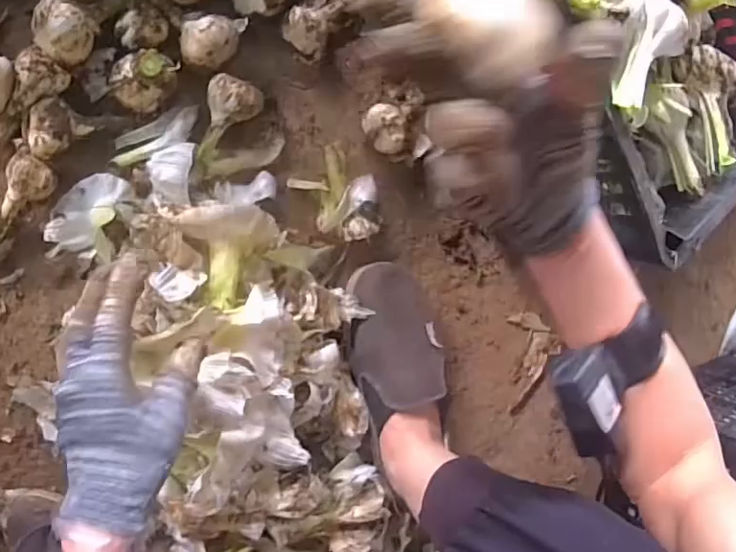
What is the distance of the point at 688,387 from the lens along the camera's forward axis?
0.339 metres

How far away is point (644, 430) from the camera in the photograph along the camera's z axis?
1.102 feet

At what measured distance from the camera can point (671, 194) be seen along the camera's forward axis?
1.525 ft

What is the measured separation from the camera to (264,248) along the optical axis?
0.470m

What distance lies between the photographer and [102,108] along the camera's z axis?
1.521 ft

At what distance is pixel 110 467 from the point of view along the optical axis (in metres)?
0.285

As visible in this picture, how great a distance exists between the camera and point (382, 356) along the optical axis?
521mm

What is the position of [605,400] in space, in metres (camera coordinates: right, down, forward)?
(0.140, 0.067, 0.315)

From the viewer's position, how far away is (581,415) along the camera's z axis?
0.313 meters

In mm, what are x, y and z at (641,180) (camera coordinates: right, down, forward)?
(197, -68, 383)

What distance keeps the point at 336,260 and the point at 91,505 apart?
0.319m

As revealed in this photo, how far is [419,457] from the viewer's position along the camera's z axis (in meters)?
0.488

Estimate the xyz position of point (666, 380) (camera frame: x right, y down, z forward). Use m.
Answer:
(0.191, 0.060, 0.332)

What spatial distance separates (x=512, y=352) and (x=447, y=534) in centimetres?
29.7
